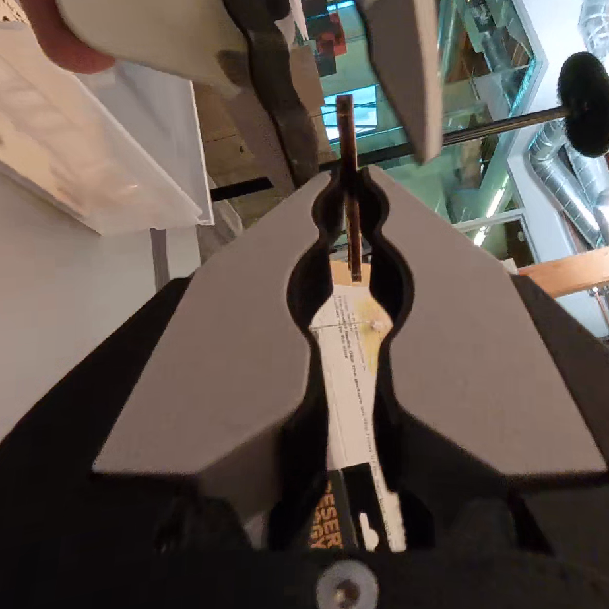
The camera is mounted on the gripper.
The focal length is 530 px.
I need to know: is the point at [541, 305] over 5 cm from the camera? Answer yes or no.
yes
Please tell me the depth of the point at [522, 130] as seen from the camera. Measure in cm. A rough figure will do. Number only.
402
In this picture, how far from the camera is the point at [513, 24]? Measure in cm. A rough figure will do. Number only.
401
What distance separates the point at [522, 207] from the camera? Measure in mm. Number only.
4222
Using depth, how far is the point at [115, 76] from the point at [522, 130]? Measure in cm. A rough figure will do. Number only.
419
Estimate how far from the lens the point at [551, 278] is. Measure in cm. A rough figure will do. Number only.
288
